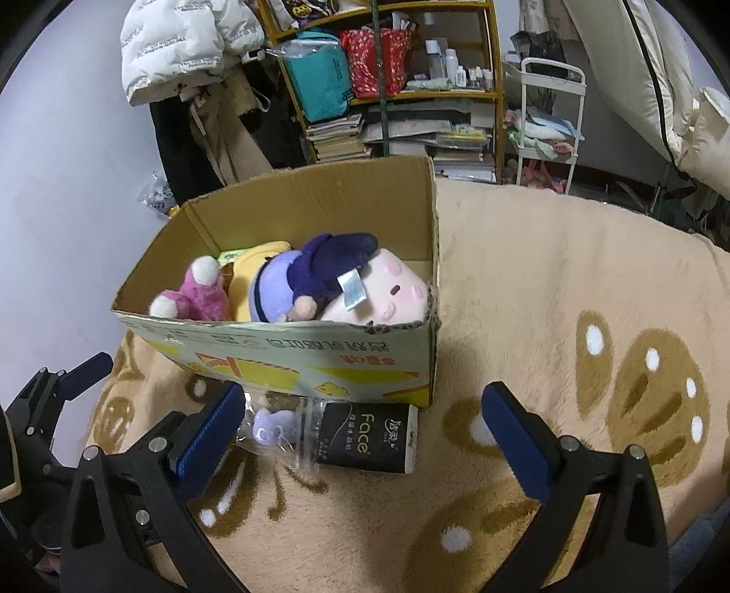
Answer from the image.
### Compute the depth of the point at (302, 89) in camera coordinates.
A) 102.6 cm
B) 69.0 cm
B

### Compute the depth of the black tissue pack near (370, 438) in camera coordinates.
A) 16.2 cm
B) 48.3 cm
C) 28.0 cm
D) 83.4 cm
A

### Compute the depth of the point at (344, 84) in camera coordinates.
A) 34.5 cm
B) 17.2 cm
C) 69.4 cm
C

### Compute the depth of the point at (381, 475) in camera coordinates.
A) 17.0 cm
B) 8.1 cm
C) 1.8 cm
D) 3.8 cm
A

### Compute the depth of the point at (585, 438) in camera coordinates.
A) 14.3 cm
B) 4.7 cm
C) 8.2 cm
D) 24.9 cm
A

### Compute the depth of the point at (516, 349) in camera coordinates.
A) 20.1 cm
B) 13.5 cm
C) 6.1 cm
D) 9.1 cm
A

